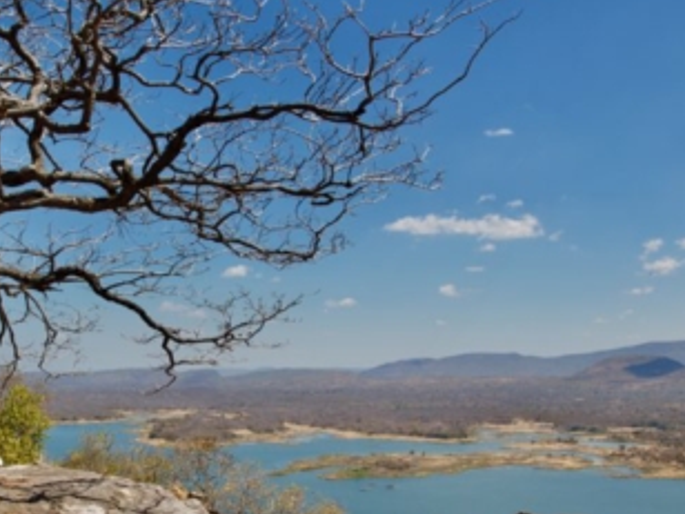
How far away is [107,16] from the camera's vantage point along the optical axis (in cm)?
750

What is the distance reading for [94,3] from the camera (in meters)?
7.43

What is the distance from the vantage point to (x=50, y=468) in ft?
35.7

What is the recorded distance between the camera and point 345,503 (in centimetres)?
6410

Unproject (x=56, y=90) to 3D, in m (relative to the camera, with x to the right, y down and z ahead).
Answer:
(-3.14, -1.84, 8.31)

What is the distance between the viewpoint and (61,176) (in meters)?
7.92

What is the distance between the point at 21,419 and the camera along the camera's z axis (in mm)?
18286

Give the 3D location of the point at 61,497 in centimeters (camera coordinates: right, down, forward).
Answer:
(-370, 317, 951)

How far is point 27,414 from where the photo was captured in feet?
60.3

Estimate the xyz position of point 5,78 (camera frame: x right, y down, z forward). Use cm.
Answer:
(-368, -195, 819)

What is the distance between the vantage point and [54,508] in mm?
9207

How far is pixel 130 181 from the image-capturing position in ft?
25.7
